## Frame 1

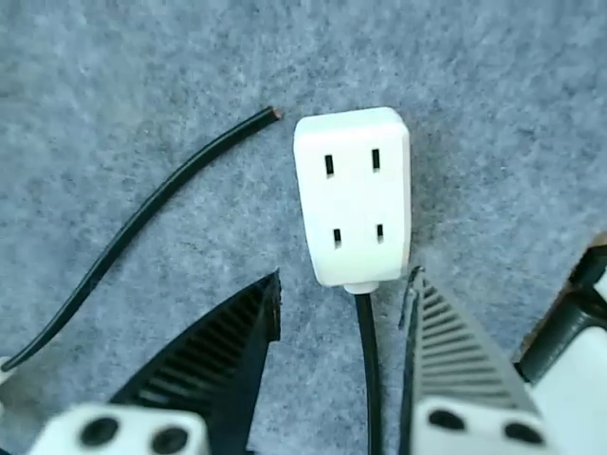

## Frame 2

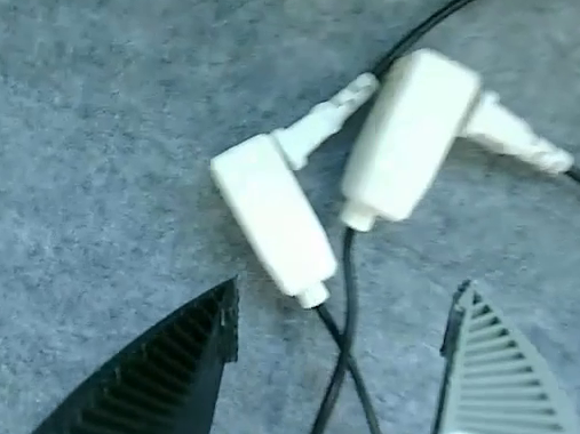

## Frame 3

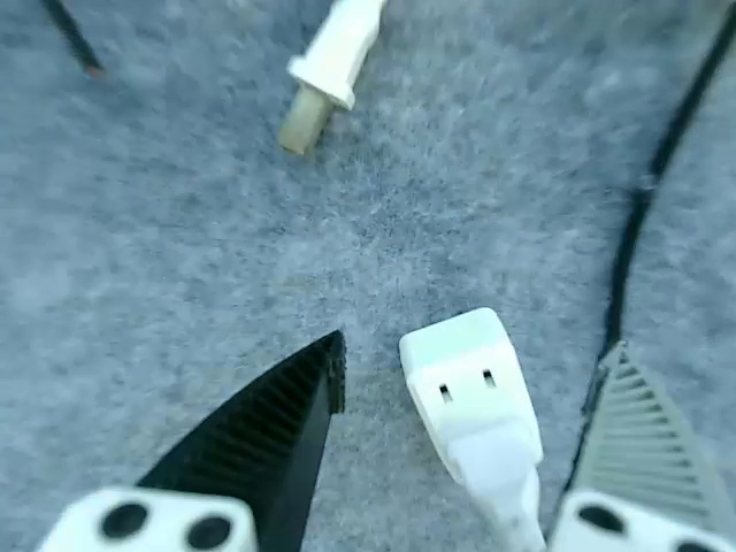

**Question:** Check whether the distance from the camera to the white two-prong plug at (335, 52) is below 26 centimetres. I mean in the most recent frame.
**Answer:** yes

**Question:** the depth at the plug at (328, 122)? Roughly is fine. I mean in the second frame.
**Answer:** I'd say 16 centimetres.

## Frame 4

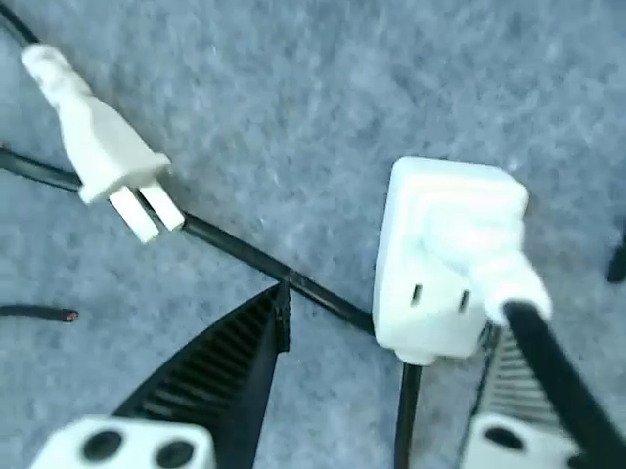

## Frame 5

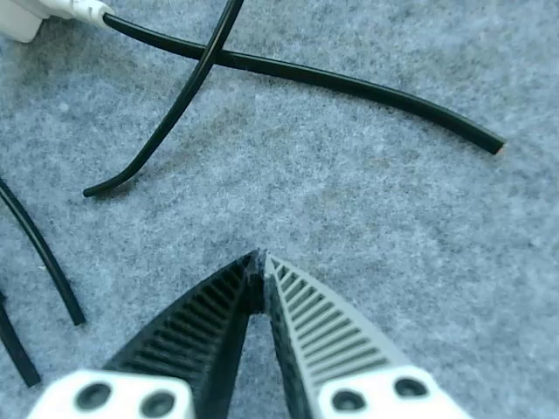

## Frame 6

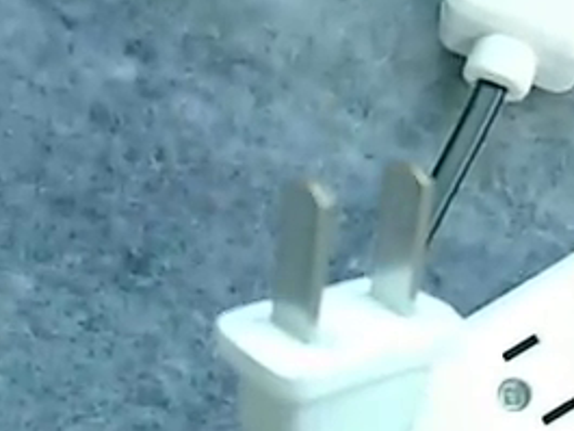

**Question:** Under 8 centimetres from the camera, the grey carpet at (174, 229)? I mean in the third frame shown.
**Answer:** no

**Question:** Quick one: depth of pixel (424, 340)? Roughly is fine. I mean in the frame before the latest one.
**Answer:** About 12 centimetres.

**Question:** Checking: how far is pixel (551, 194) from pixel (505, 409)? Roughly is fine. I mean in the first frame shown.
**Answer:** Around 8 centimetres, point to point.

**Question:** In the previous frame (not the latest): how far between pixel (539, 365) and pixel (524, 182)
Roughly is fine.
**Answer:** Roughly 5 centimetres in a straight line.

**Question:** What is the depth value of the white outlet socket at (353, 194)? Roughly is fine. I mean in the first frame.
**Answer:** The white outlet socket at (353, 194) sits about 11 centimetres away.

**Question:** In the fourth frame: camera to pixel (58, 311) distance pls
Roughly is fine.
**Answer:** Around 14 centimetres.

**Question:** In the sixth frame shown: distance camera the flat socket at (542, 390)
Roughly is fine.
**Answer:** 15 centimetres or so.

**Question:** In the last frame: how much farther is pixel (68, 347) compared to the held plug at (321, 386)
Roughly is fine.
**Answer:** Looks like 7 centimetres.

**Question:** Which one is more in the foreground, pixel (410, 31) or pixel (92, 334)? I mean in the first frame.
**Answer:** The nearer one is pixel (410, 31).

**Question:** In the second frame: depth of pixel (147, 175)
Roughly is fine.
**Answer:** Estimated at 18 centimetres.

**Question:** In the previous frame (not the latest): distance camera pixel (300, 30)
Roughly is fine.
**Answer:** About 13 centimetres from the camera.

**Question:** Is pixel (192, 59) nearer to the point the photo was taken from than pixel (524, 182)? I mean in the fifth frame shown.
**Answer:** no

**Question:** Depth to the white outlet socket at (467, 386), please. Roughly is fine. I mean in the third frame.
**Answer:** About 13 centimetres.

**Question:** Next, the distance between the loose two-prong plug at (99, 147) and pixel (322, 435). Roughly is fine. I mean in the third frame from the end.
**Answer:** Somewhere around 11 centimetres.

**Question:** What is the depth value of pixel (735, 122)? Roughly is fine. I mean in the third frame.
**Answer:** That's 13 centimetres.

